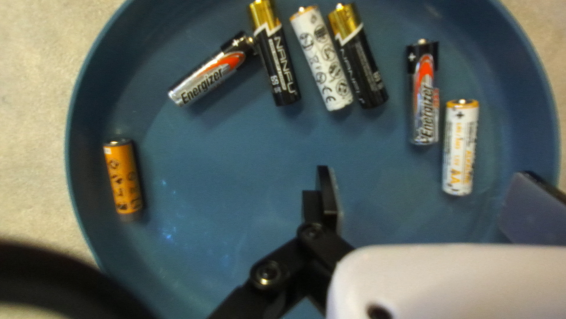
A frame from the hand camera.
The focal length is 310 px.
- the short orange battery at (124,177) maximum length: 4cm
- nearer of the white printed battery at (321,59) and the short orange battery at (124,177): the white printed battery
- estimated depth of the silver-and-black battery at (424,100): 15cm
